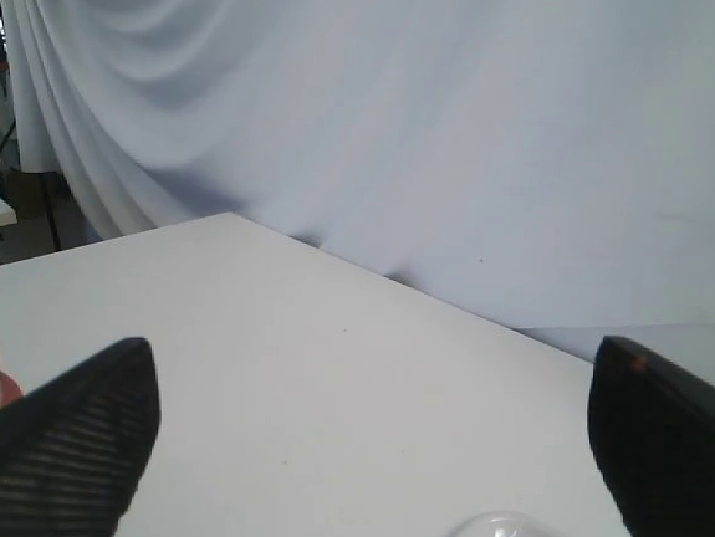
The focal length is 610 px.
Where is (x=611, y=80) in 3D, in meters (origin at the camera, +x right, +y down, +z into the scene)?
(0.203, -0.151, 0.485)

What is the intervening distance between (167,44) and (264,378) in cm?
71.4

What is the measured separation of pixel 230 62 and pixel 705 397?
0.921 metres

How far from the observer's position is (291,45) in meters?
0.794

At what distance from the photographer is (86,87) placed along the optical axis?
139.0 cm

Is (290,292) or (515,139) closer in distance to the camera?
(515,139)

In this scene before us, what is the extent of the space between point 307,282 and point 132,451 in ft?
2.180

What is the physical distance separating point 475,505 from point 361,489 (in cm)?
8.0

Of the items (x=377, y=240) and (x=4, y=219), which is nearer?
(x=377, y=240)

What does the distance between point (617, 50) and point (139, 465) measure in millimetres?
479

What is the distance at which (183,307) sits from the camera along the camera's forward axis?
0.718 metres

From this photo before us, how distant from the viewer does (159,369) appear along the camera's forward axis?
0.593 meters

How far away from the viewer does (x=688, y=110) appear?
1.473 ft

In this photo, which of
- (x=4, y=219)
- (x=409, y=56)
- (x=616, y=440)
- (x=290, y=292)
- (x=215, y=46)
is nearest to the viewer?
(x=616, y=440)

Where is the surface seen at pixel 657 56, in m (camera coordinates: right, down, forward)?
(0.223, -0.158, 0.452)

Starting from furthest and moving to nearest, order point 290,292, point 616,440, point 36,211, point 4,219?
point 36,211
point 4,219
point 290,292
point 616,440

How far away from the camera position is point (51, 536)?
0.087m

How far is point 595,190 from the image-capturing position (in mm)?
529

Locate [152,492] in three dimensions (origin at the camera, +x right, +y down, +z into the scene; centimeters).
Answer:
(-14.5, 15.8, 44.5)

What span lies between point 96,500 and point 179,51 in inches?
40.68

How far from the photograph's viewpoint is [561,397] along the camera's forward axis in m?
0.544

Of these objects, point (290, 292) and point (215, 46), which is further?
point (215, 46)

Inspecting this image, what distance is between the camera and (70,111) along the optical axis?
154.1 centimetres
